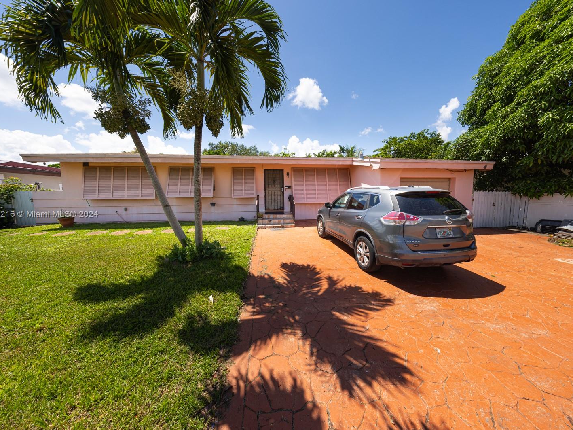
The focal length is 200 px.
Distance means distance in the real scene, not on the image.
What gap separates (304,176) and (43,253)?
30.4 ft

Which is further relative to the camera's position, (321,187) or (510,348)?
(321,187)

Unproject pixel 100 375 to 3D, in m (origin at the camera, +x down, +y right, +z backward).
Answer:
(1.51, -1.74, -1.96)

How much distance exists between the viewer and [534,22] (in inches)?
320

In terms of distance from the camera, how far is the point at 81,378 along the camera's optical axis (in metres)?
1.95

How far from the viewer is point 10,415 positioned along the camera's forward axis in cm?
163

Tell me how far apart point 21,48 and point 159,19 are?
2.22 m

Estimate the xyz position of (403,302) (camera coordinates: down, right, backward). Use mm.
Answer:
(1386, 1860, -3137)

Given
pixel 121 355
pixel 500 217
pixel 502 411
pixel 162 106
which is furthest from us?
pixel 500 217

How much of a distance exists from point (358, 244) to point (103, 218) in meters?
11.9

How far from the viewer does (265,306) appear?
3.11 m

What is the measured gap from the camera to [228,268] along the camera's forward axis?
4380 millimetres

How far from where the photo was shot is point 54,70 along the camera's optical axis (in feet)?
14.0

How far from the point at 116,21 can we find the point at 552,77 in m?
11.7

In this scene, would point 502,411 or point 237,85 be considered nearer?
point 502,411

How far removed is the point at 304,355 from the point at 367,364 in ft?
2.15

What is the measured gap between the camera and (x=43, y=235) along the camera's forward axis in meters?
7.44

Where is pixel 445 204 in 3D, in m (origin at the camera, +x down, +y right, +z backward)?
(-0.20, 2.97, -3.67)

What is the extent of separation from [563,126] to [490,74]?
5.42 m

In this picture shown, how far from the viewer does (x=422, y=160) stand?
27.0 ft

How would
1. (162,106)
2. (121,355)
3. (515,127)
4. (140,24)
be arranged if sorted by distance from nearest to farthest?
(121,355) < (140,24) < (162,106) < (515,127)

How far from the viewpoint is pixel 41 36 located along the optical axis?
3.43 metres
